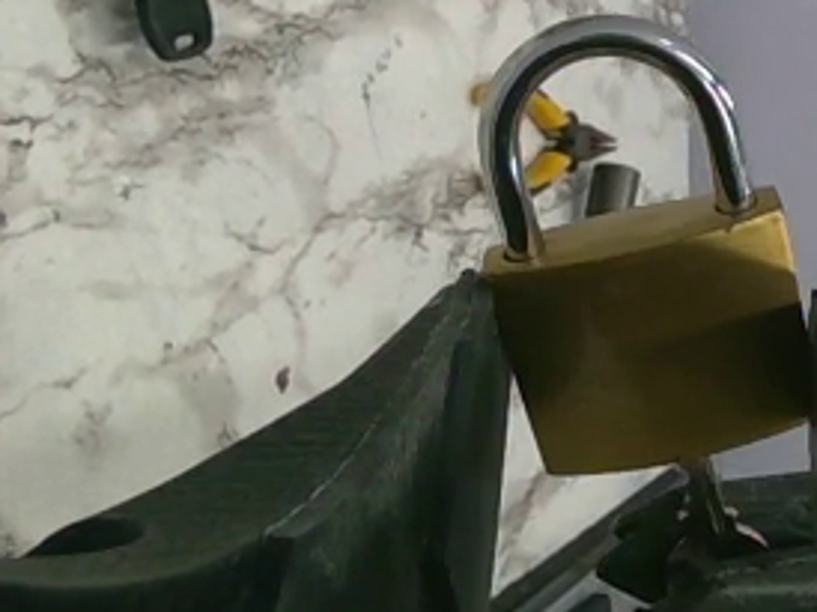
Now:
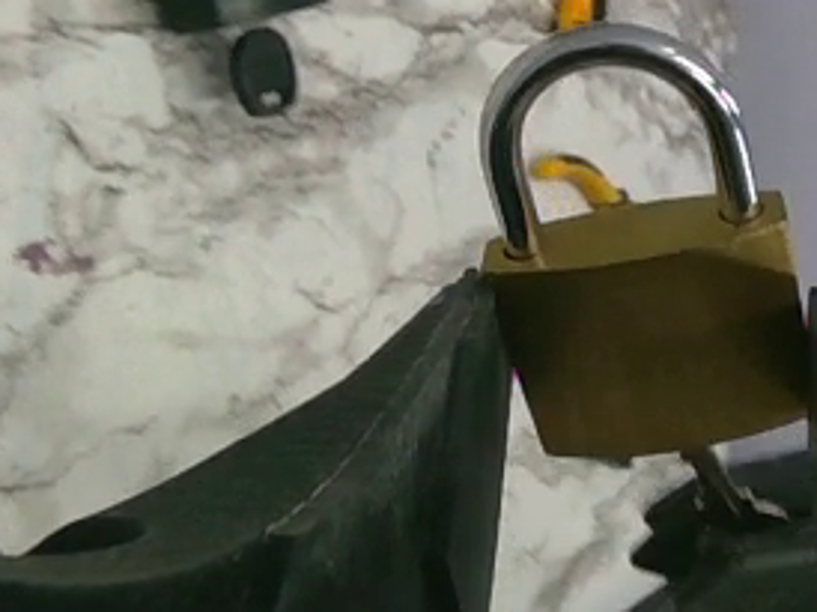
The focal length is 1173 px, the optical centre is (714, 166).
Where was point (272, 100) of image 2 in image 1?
[186, 42]
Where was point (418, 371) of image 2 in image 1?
on the gripper
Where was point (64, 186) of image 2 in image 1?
out of view
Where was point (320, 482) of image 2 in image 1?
on the gripper
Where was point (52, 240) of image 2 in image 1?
out of view
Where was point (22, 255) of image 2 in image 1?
out of view
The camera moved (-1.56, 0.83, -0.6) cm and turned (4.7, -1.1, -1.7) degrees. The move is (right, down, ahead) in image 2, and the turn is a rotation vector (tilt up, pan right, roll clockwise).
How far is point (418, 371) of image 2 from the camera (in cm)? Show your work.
In image 1: it moves with the camera, so can't triangulate
Depth by eye ≈ 10.9 cm
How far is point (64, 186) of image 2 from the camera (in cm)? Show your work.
In image 1: out of view, so can't triangulate
Depth by eye ≈ 32.3 cm
